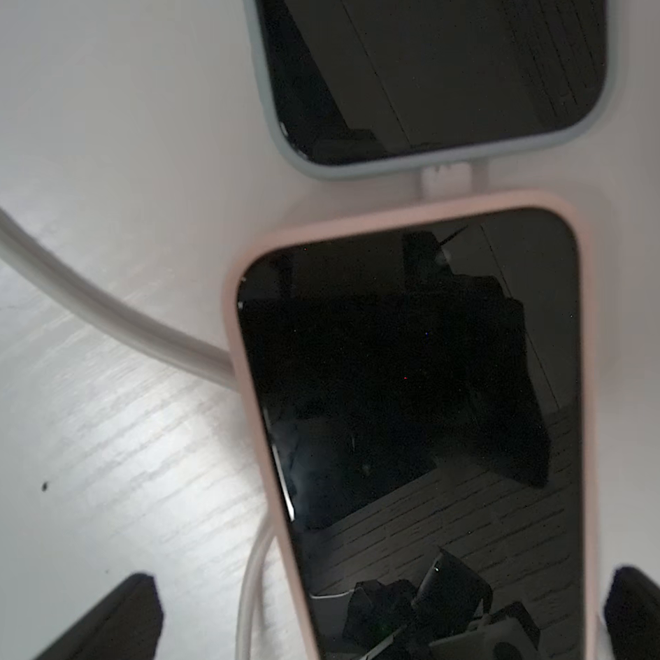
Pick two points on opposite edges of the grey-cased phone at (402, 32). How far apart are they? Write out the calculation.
Actual span: about 7.5 cm
Edge pixels: (248, 32), (609, 32)
Span in pixels = 609 - 248 = 361 px
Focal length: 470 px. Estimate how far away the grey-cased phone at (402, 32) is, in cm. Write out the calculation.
Distance from the camera = focal length * actual span / span in pixels = 470 * 7.5 / 361 = 9.8 cm
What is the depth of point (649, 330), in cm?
12.7
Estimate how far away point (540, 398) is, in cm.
11.2
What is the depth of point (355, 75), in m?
0.097
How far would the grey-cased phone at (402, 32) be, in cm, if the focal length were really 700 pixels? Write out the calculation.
Distance from the camera = focal length * actual span / span in pixels = 700 * 7.5 / 361 = 14.5 cm
